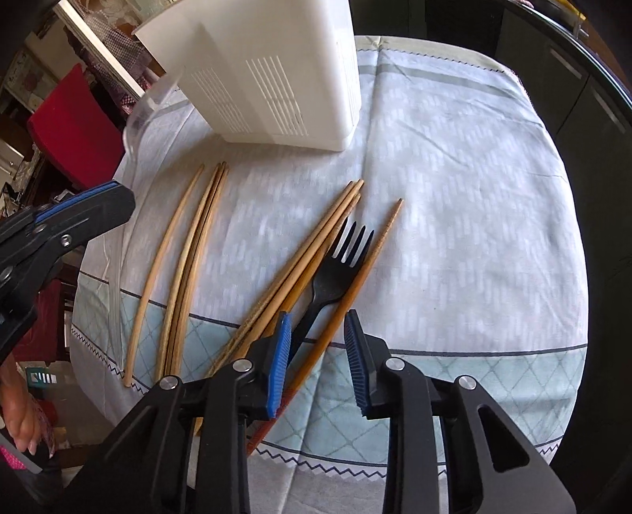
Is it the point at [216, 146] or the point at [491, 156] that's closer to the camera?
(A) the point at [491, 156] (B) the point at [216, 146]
A
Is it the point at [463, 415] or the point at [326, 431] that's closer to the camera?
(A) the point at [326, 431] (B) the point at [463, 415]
B
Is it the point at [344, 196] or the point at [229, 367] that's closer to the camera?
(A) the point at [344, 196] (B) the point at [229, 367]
B
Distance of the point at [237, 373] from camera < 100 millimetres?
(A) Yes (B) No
A
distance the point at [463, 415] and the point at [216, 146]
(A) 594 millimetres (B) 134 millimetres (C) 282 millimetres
C
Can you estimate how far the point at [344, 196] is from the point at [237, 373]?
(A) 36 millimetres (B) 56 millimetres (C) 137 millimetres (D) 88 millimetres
C
